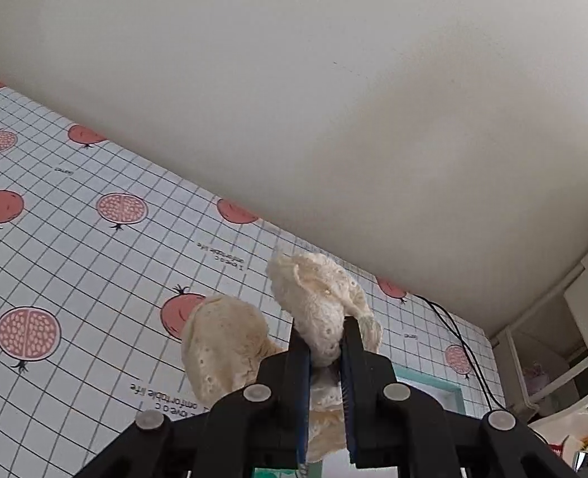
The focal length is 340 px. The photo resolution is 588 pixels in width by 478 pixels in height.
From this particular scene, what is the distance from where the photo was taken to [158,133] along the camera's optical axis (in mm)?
525

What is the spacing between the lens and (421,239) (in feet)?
1.893

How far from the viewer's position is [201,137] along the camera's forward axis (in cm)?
52.2

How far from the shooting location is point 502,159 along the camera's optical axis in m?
0.468

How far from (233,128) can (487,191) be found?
16.80 inches

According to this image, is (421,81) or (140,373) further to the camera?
(421,81)

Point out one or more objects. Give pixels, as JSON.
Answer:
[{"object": "cream lace cloth", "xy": [322, 302]}]

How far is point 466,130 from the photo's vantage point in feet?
1.495

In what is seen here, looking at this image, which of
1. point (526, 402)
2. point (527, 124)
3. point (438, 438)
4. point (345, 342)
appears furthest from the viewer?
point (526, 402)

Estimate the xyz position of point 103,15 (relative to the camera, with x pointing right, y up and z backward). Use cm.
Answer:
(-32.4, 36.6, -41.5)

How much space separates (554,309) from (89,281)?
2.787 ft

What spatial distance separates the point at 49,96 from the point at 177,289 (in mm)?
488

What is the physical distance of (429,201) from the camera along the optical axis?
53.3 cm

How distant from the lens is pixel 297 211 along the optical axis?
578 millimetres

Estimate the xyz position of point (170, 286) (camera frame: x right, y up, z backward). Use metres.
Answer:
(-0.140, -0.054, -0.369)

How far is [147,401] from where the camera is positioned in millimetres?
267

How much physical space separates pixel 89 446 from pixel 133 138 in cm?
48.4
